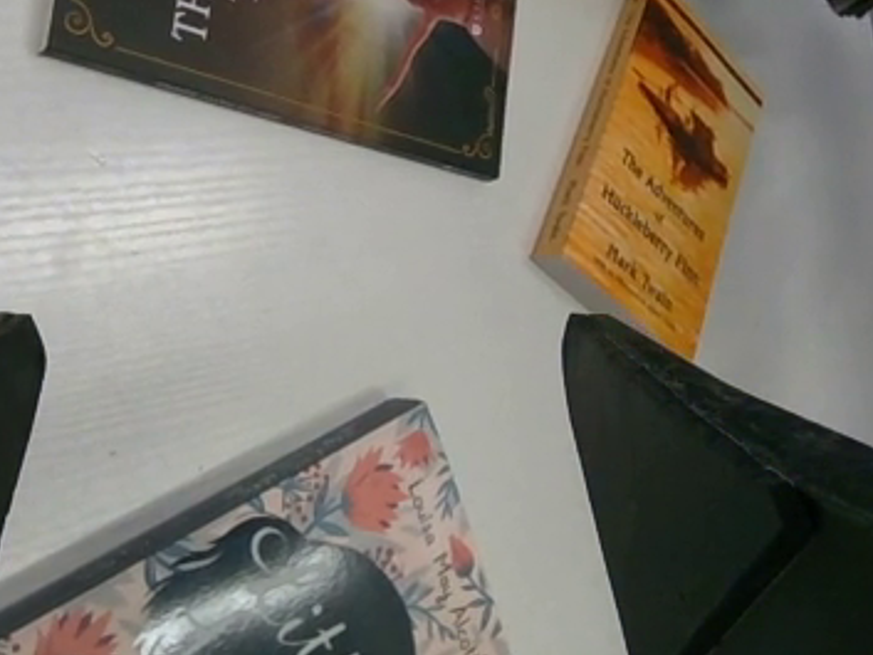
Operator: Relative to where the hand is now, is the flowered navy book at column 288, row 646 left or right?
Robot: The flowered navy book at column 288, row 646? left.
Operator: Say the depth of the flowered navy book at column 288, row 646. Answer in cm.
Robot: Its depth is about 32.8 cm.
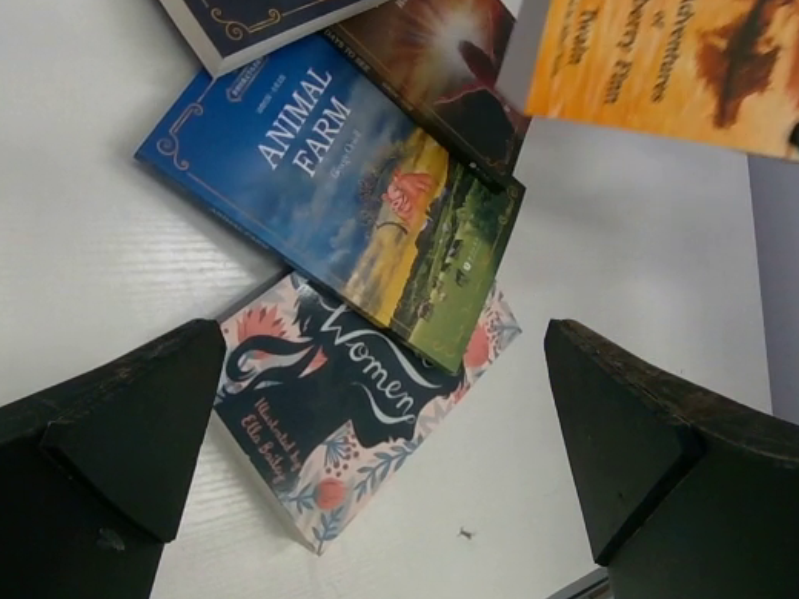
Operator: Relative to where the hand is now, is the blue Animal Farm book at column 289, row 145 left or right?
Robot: The blue Animal Farm book at column 289, row 145? left.
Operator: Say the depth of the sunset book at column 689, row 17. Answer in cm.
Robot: Its depth is about 26.5 cm.
